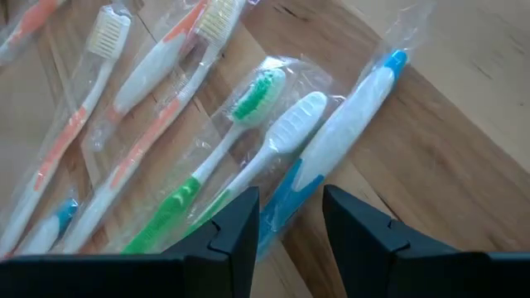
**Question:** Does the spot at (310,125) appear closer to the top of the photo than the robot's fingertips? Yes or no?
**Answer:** Yes.

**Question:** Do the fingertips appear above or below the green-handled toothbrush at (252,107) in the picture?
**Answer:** Below.

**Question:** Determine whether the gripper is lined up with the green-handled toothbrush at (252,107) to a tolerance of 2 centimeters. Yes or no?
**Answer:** No.

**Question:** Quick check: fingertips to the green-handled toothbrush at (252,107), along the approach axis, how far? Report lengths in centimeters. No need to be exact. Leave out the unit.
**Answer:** 2

